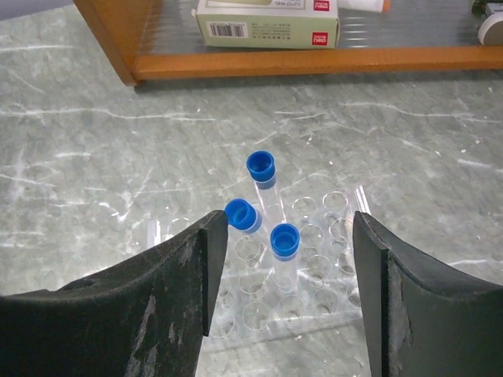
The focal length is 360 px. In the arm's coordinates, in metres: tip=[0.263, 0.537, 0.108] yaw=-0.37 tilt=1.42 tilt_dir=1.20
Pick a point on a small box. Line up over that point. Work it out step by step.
Small box: pixel (256, 12)
Where the gripper would land: (290, 225)
Gap right in the picture ≈ -0.031 m
Gap up in the picture ≈ 0.193 m
Picture right, in the arm's axes = (cos(yaw), sin(yaw)) = (cos(-0.37), sin(-0.37)) = (0.932, -0.362)
Picture up, in the arm's axes = (-sin(yaw), cos(yaw)) = (0.362, 0.932)
Move = gap right × picture right + gap up × picture up = -0.031 × (0.932, -0.362) + 0.193 × (0.362, 0.932) = (0.041, 0.191) m
New position = tip + move = (0.263, 0.537) + (0.041, 0.191) = (0.304, 0.728) m
Distance to move = √(0.041² + 0.191²) = 0.195 m
Lined up to begin with (within 0.02 m)? 0.195 ≥ 0.02, so no
